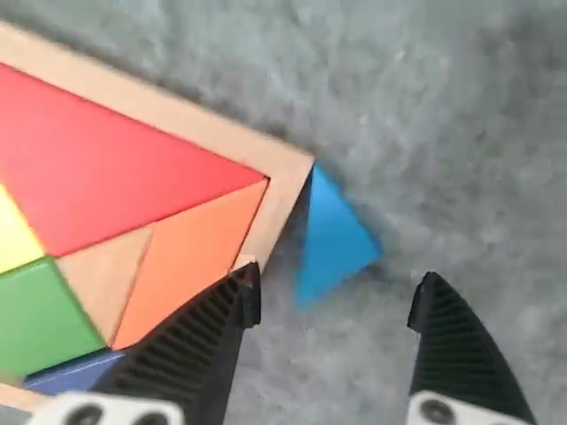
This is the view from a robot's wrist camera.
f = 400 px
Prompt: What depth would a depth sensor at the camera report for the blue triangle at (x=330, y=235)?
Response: About 5.2 in

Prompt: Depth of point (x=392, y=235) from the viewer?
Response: About 5.5 in

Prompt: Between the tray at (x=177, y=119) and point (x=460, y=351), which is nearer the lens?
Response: Point (x=460, y=351)

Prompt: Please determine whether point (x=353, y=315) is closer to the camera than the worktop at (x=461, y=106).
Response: No

